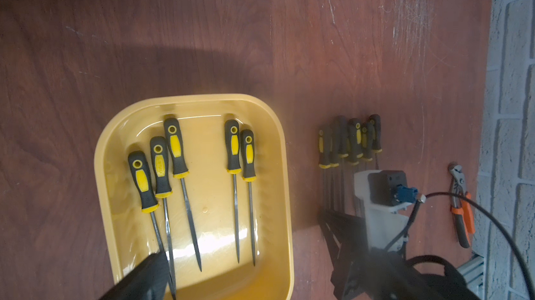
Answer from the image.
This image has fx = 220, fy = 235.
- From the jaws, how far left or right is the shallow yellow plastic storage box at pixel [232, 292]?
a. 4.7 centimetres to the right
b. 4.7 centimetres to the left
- b
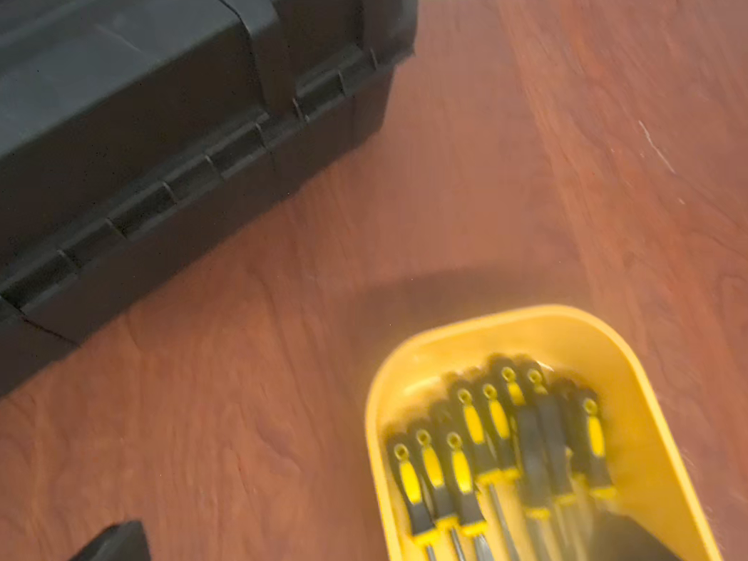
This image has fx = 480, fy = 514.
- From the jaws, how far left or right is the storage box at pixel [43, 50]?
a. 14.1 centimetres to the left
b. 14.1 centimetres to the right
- a
